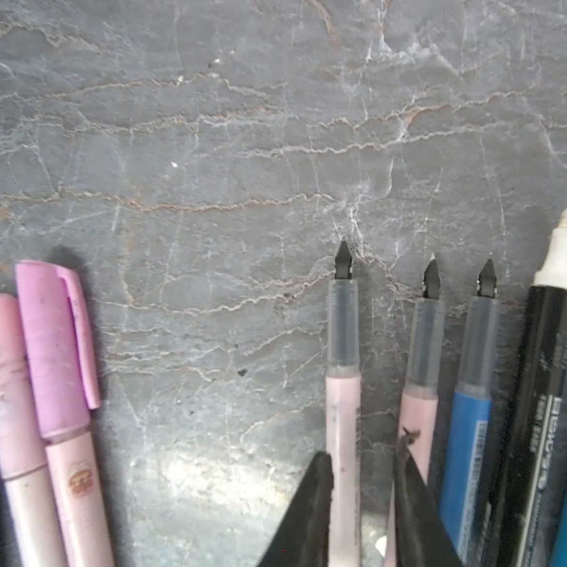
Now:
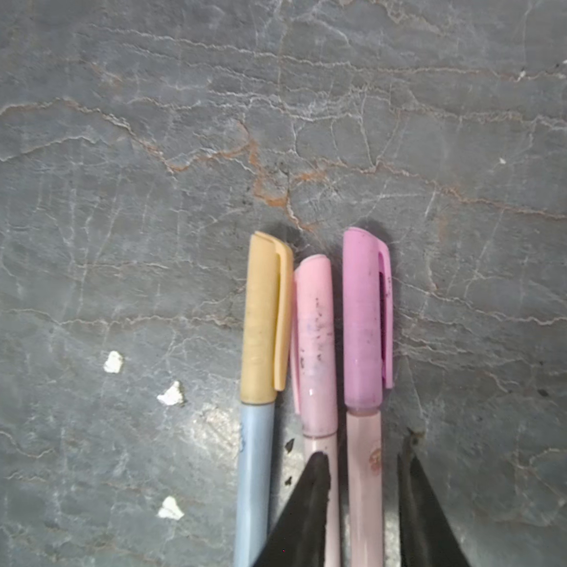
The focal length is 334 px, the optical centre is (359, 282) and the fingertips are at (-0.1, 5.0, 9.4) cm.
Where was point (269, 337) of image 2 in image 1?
out of view
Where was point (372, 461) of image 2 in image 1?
[73, 484]
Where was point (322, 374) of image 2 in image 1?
[9, 413]
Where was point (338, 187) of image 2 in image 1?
[25, 221]
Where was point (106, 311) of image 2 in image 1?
out of view
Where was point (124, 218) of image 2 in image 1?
out of view
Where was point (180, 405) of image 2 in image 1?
out of view
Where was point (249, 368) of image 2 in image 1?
out of view
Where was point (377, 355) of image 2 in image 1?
[68, 379]
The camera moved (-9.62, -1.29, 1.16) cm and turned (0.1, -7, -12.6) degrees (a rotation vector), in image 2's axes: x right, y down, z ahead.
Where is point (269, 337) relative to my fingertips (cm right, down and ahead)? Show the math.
Match in image 1: out of view, so can't triangulate
Depth by eye ~ 11.9 cm
Right of the camera = (x - centre x) * depth / focal length = (269 - 359) * 11.9 / 334 = -3.2 cm
Down from the camera = (y - centre y) * depth / focal length = (337 - 282) * 11.9 / 334 = 2.0 cm
From the fingertips = (right, down, depth) - fingertips = (-3.2, 2.0, 11.9) - (-0.1, 5.0, 9.4) = (-3.1, -3.0, 2.5) cm
Between the fingers? no
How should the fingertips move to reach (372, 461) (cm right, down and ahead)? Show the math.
Match in image 1: (73, 484)
Lens distortion: small
Without the rotation = (73, 484) rotated by (-0.1, 7, 12.6) degrees = (105, 409)
Parallax in x = 105 - 372 = -267 px
Pixels from centre = 105 - 359 = -254 px
Depth = (focal length * move right - pixels from centre * move ahead) / parallax = (334 * (-9.62) - (-254) * 1.16) / (-267) = (-3213.08 - (-294.64)) / (-267) = -2918.44 / (-267) = 10.9 cm
Right of the camera ~ 0.4 cm
Down from the camera ~ 5.5 cm
From the fingertips = (right, down, depth) - fingertips = (0.4, 5.5, 10.9) - (-0.1, 5.0, 9.4) = (0.5, 0.5, 1.5) cm
Between the fingers? maybe
